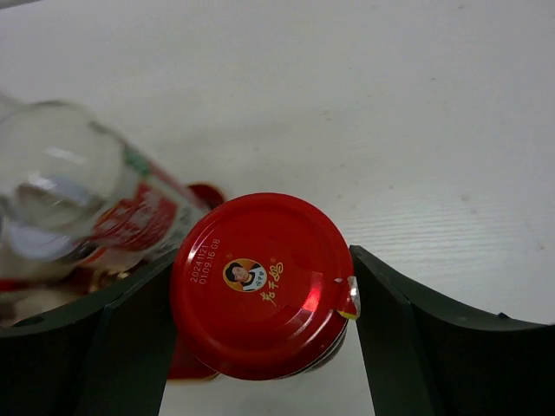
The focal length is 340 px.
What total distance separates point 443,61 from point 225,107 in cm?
22.0

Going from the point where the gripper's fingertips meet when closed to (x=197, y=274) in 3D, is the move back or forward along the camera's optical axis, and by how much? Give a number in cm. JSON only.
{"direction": "back", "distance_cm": 3.2}

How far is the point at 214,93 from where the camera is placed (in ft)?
1.192

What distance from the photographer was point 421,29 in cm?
34.2

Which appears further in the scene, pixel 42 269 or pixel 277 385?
pixel 42 269

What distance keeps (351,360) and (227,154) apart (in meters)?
0.217

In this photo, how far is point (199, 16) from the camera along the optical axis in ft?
1.308

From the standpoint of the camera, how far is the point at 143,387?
0.325ft

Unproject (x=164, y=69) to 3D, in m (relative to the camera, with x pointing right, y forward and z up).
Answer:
(-0.130, 0.384, 0.160)

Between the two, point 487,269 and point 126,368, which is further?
point 487,269

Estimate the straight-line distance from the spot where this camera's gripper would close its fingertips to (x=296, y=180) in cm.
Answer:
17.8

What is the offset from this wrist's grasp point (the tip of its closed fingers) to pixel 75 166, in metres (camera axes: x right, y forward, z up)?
(-0.095, 0.016, 0.041)

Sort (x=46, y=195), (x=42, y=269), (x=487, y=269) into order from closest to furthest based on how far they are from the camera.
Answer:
(x=46, y=195), (x=487, y=269), (x=42, y=269)

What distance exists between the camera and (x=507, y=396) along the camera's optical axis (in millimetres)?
50

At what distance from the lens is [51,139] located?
0.164 meters

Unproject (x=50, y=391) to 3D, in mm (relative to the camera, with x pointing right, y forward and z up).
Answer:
(-42, 62, -33)

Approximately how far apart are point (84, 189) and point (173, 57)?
278mm

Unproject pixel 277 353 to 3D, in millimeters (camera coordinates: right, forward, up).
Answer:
(0, 99, -41)

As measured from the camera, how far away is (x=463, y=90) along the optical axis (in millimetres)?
316

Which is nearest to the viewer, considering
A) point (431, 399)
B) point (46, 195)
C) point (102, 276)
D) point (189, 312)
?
point (431, 399)

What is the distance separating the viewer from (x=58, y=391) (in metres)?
0.063

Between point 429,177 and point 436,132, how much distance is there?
0.045 meters

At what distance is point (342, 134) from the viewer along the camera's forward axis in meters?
0.324

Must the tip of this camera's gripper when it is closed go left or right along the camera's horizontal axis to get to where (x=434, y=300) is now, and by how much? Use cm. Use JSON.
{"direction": "right", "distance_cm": 4.4}

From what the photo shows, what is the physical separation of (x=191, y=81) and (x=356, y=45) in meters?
0.181

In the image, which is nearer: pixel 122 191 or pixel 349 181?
pixel 122 191

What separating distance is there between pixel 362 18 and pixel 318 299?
35.2 centimetres
